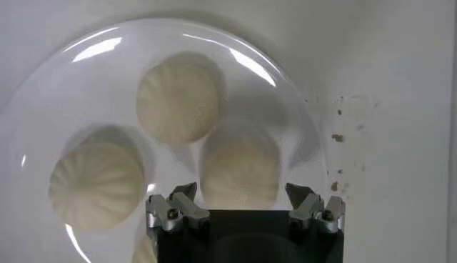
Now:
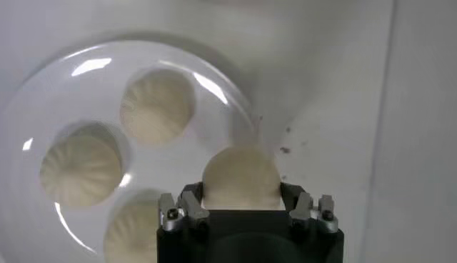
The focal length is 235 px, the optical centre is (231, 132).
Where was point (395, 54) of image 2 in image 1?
out of view
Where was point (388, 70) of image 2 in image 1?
out of view
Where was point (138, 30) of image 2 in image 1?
[147, 8]
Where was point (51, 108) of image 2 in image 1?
[54, 112]
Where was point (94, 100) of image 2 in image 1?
[104, 97]
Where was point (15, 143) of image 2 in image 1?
[16, 159]
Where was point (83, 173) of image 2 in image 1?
[98, 188]
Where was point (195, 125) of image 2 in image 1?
[229, 115]
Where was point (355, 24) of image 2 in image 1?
out of view
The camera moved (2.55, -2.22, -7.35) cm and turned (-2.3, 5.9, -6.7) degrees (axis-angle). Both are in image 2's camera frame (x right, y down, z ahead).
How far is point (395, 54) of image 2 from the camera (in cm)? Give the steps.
Same point in image 1: out of view, so can't triangulate
Depth by eye ≈ 36.5 cm
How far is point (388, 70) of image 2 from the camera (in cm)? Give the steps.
Same point in image 1: out of view, so can't triangulate
Depth by eye ≈ 37.2 cm
